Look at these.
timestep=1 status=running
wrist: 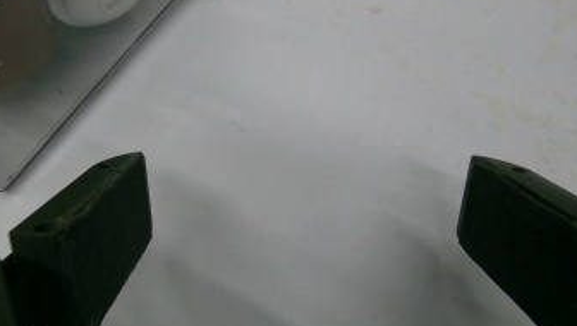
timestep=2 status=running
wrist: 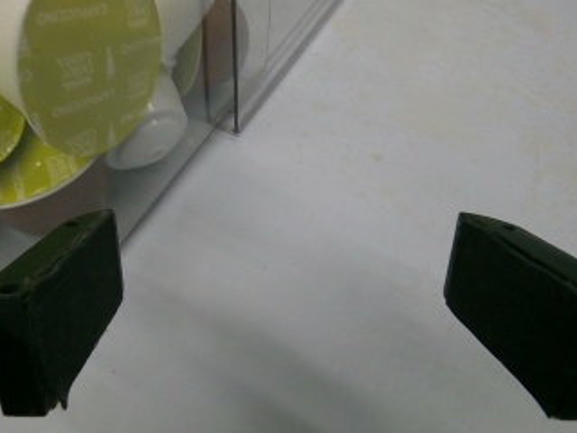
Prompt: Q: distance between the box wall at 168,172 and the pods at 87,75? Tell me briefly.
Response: About 7.1 centimetres apart.

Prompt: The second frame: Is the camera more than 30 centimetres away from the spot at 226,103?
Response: No.

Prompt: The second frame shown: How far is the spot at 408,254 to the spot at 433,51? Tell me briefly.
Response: My estimate is 15.2 centimetres.

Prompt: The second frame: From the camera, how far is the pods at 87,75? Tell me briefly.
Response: About 9.9 centimetres.

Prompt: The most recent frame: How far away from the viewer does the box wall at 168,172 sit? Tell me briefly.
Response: Depth: 16.7 centimetres.

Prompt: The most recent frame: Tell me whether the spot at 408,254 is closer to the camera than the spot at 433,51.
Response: Yes.

